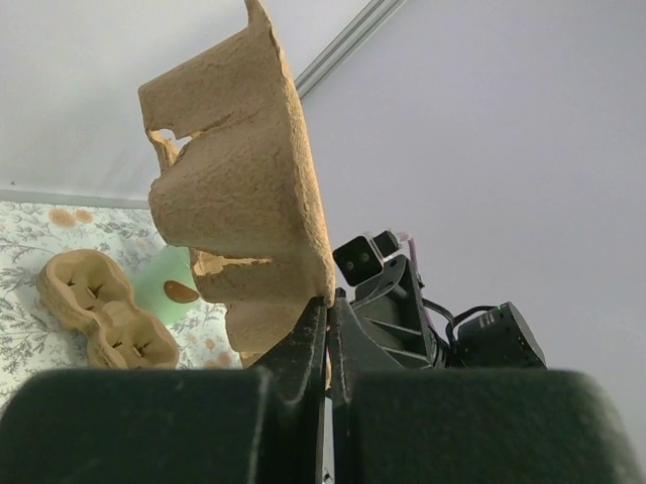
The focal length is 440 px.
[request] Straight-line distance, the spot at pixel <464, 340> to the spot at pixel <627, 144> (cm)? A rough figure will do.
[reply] 47 cm or so.
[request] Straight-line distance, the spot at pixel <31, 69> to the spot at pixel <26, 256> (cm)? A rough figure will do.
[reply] 26 cm or so.
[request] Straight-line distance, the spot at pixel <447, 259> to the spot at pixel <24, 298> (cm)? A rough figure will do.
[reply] 64 cm or so.
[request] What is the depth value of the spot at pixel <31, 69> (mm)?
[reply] Close to 551 mm.
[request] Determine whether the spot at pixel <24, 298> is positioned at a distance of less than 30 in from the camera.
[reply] Yes
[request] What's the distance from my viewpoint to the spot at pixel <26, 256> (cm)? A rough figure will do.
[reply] 63 cm or so.
